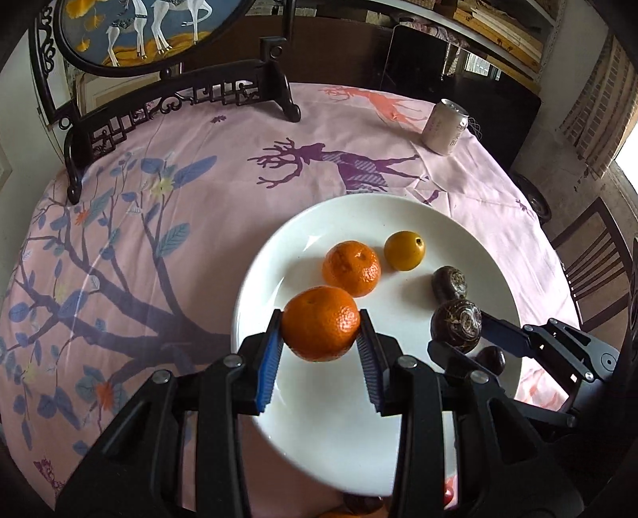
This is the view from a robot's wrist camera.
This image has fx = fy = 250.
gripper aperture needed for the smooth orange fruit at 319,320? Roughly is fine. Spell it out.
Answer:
four centimetres
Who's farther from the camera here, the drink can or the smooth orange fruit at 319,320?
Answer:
the drink can
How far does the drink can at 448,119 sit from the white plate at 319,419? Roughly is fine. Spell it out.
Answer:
forty-two centimetres
